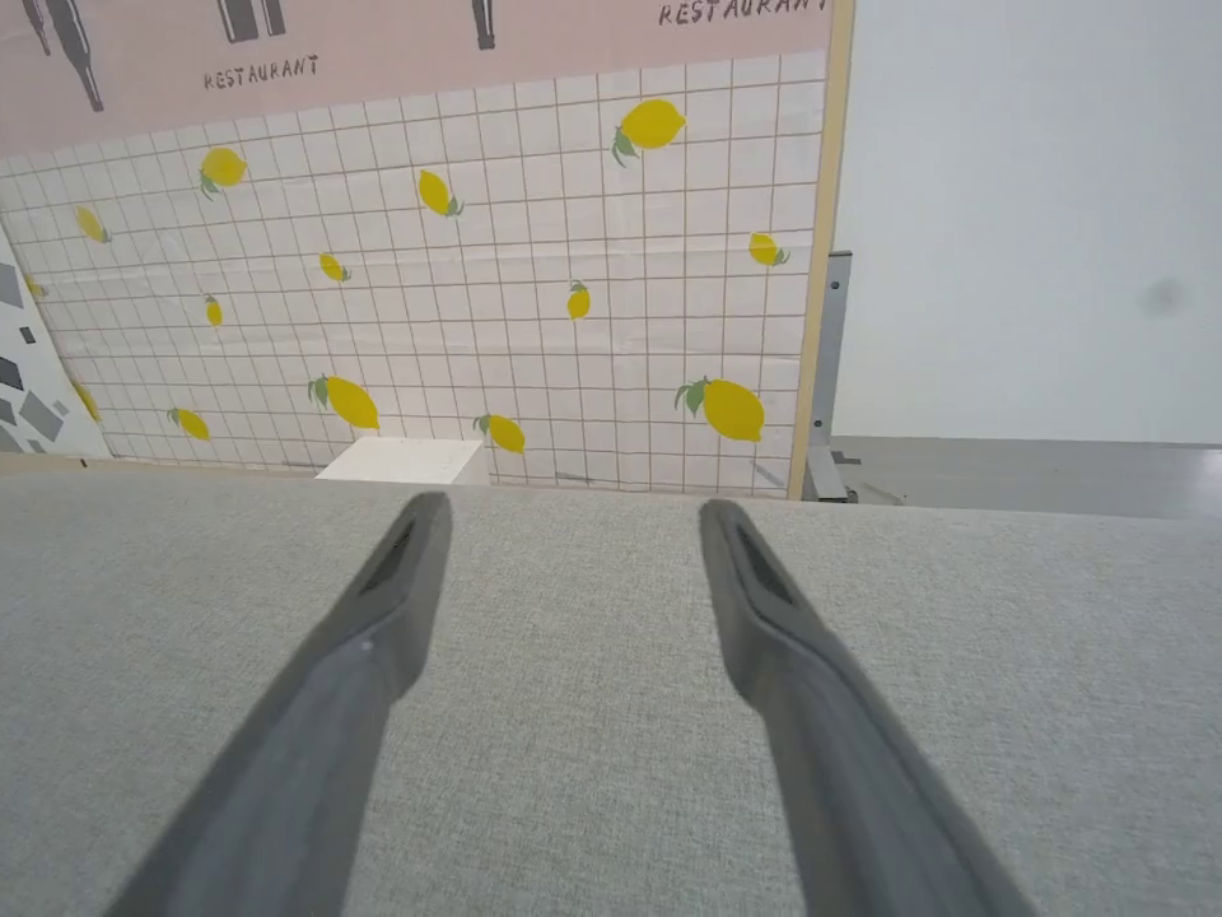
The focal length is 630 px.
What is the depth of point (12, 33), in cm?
84.9
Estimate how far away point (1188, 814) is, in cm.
17.9
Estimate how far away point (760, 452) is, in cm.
87.9
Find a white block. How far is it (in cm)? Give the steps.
Location: (396, 460)
Endpoints: (337, 457), (488, 463)
Span in the image = sqrt((488 - 337)**2 + (463 - 457)**2) = 151 px
True span ~ 24.1 cm
Distance from the camera = focal length * true span / span in the image = 630 * 24.1 / 151 = 100.5 cm
